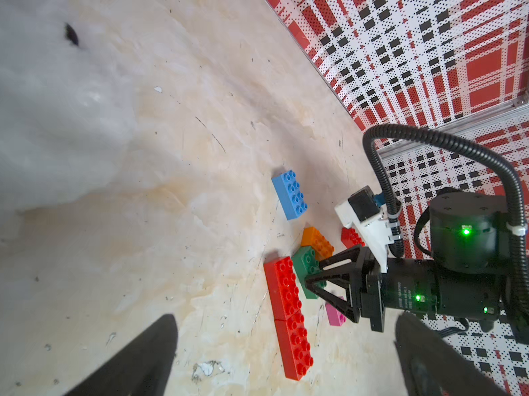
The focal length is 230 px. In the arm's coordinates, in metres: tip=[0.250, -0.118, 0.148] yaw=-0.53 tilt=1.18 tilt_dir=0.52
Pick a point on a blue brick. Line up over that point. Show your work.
Blue brick: at (285, 184)
Going straight down, the gripper lands at: (147, 322)
Error right in the image ≈ 0.134 m
Error up in the image ≈ 0.162 m
Image right, in the arm's axes = (cos(yaw), sin(yaw)) = (cos(-0.53), sin(-0.53)) = (0.863, -0.506)
Image up, in the arm's axes = (-sin(yaw), cos(yaw)) = (0.506, 0.863)
Move = error right × image right + error up × image up = 0.134 × (0.863, -0.506) + 0.162 × (0.506, 0.863) = (0.198, 0.072) m
New position = tip + move = (0.250, -0.118) + (0.198, 0.072) = (0.448, -0.046) m
Length of the move = √(0.198² + 0.072²) = 0.211 m
Lined up to begin with (within 0.02 m)? 0.211 ≥ 0.02, so no
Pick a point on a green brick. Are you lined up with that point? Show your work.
Green brick: at (306, 264)
Going straight down, the gripper lands at: (147, 322)
Error right in the image ≈ 0.186 m
Error up in the image ≈ 0.066 m
Image right, in the arm's axes = (cos(yaw), sin(yaw)) = (cos(-0.53), sin(-0.53)) = (0.863, -0.506)
Image up, in the arm's axes = (-sin(yaw), cos(yaw)) = (0.506, 0.863)
Move = error right × image right + error up × image up = 0.186 × (0.863, -0.506) + 0.066 × (0.506, 0.863) = (0.194, -0.037) m
New position = tip + move = (0.250, -0.118) + (0.194, -0.037) = (0.444, -0.155) m
Length of the move = √(0.194² + (-0.037)²) = 0.197 m
Lined up (within 0.02 m)? 0.197 ≥ 0.02, so no
